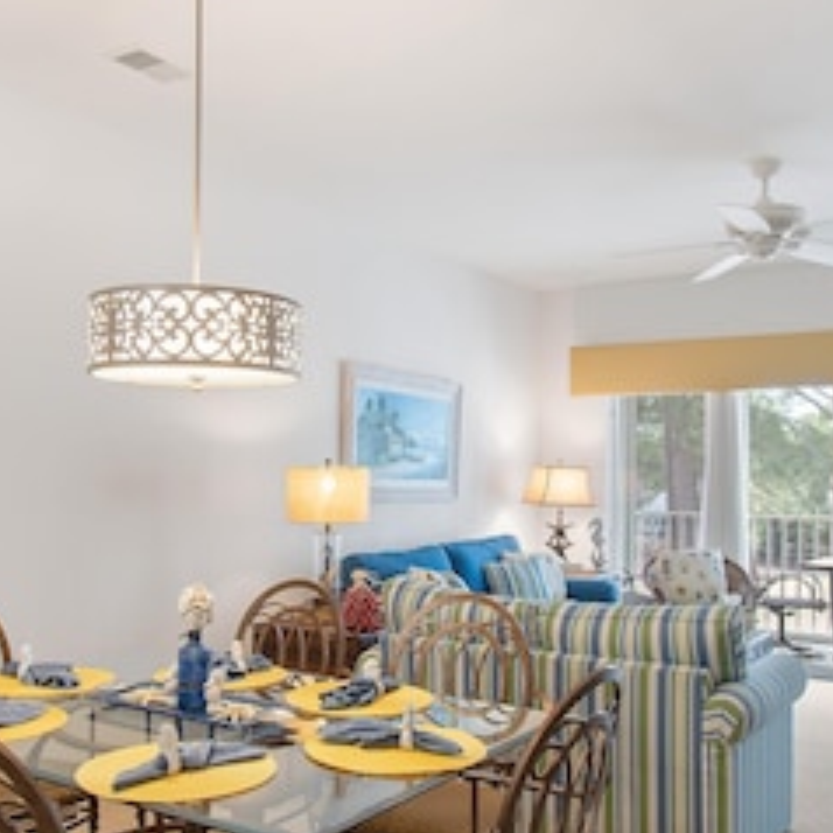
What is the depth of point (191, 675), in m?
2.55
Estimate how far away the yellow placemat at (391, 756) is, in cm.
218.9
